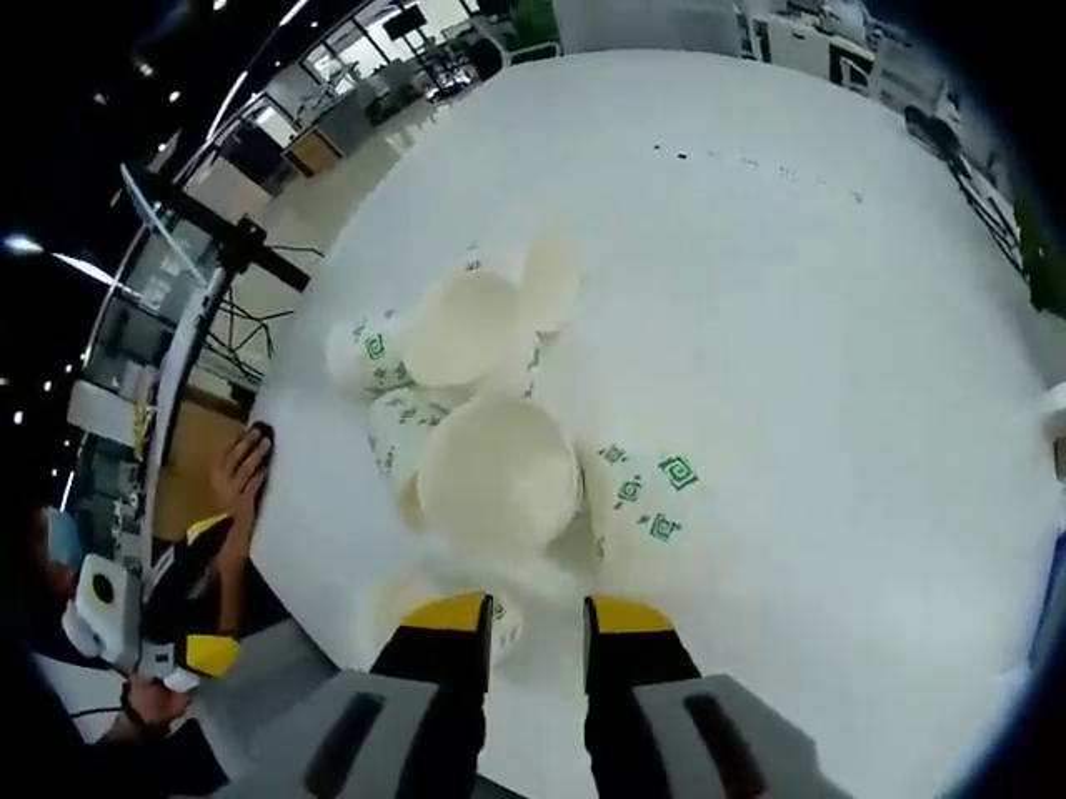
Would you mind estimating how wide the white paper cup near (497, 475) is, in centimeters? 7.2 cm
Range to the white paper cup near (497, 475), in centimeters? 15.7 cm
